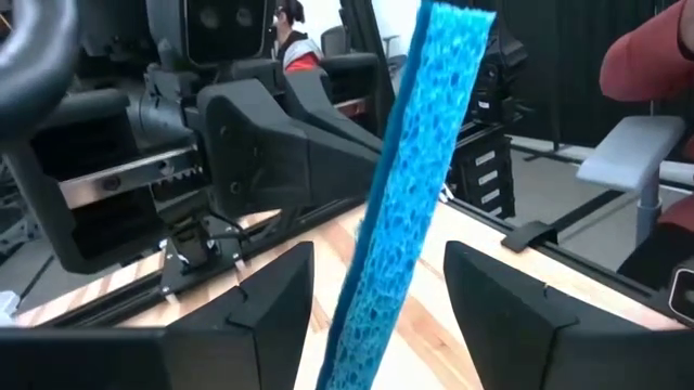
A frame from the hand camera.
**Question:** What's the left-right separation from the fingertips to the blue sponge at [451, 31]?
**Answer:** Right by 1.2 centimetres.

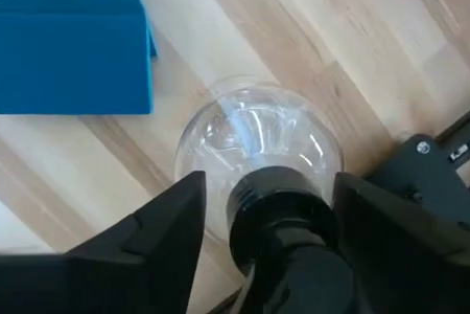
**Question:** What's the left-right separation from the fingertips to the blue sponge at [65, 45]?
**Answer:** Left by 12.1 centimetres.

